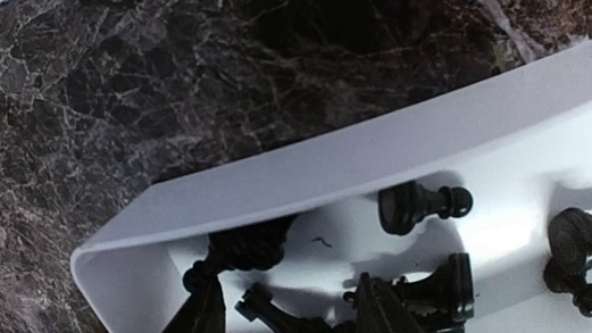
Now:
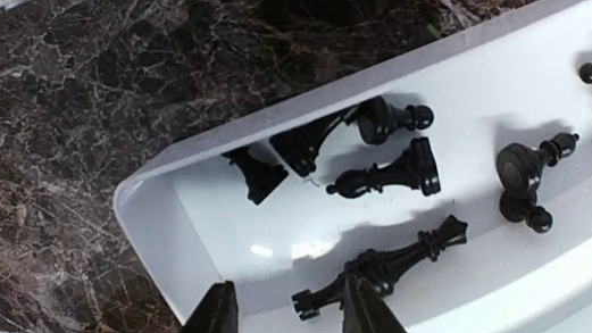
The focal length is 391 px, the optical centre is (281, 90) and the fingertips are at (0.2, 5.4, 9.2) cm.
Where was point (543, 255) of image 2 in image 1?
out of view
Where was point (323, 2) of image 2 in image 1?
[340, 20]
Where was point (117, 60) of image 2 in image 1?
[87, 83]
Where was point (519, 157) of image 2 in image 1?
[577, 226]
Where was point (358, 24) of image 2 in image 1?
[386, 51]
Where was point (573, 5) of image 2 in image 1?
out of view
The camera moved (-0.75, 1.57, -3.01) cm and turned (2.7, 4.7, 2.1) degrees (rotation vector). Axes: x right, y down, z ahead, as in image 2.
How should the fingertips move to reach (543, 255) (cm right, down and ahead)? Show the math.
Match in image 1: out of view, so can't triangulate
Estimated depth ≈ 10.6 cm
Right of the camera ≈ 9.1 cm
Down from the camera ≈ 5.7 cm
From the fingertips = (right, down, depth) - fingertips = (9.1, 5.7, 10.6) - (0.2, 5.4, 9.2) = (8.9, 0.3, 1.4) cm
Would closing now pinch that exact spot? no
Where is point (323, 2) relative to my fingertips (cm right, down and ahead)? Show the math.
Match in image 1: (340, 20)
Lens distortion: small
Without the rotation = (340, 20) rotated by (-2.7, -4.7, -2.1) degrees = (305, 38)
Disparity in y = 38 - 2 = 36 px
Pixels from centre = 38 - 90 = -52 px
Depth = (focal length * move down - pixels from centre * move ahead) / disparity = (391 * 1.57 - (-52) * (-3.01)) / 36 = (613.87 - 156.52) / 36 = 457.35 / 36 = 12.7 cm
Right of the camera = (x - centre x) * depth / focal length = (323 - 281) * 12.7 / 391 = 1.4 cm
Down from the camera = (y - centre y) * depth / focal length = (2 - 90) * 12.7 / 391 = -2.9 cm
From the fingertips = (right, down, depth) - fingertips = (1.4, -2.9, 12.7) - (0.2, 5.4, 9.2) = (1.2, -8.3, 3.5) cm
Would closing now pinch that exact spot? no
